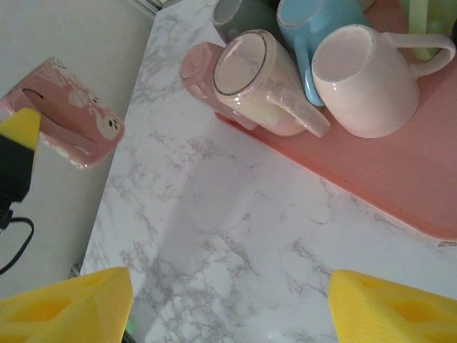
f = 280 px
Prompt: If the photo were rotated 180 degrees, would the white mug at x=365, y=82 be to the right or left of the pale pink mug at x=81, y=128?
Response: Left

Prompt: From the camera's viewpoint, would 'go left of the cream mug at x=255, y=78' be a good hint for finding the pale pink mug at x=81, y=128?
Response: Yes

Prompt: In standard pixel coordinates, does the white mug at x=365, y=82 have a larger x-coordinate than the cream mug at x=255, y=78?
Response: Yes

